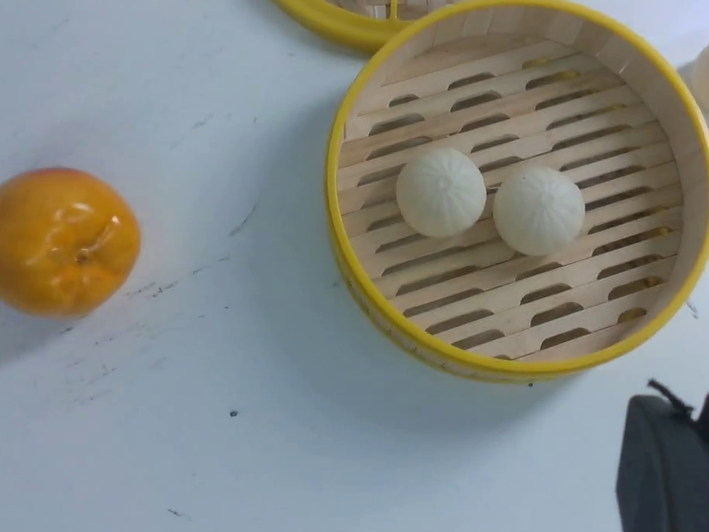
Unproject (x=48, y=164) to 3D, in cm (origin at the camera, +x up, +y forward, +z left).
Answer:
(6.3, 45.1, 18.8)

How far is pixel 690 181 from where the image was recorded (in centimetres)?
40.0

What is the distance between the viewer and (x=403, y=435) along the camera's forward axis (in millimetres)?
415

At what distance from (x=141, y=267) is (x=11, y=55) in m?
0.16

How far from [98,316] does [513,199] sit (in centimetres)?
25.4

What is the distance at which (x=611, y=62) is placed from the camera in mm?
410

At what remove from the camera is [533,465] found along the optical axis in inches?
16.19

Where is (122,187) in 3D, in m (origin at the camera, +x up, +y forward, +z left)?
(0.049, 0.448, 0.143)

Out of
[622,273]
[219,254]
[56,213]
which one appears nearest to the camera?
[56,213]

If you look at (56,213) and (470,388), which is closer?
(56,213)

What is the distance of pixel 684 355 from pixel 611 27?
206 millimetres

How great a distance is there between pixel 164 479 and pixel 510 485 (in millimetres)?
201

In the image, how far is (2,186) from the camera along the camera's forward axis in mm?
384

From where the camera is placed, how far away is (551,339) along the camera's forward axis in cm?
39.4

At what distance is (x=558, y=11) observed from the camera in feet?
1.30

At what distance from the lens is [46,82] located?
18.21 inches

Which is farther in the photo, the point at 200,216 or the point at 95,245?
the point at 200,216

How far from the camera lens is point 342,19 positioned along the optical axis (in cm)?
45.0

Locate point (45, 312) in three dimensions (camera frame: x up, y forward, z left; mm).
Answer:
(-25, 384, 162)

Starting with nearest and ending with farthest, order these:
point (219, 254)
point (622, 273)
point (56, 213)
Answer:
point (56, 213) < point (622, 273) < point (219, 254)

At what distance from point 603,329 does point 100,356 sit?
0.966 feet

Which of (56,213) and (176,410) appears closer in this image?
(56,213)

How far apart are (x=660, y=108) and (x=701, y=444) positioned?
1.188 feet
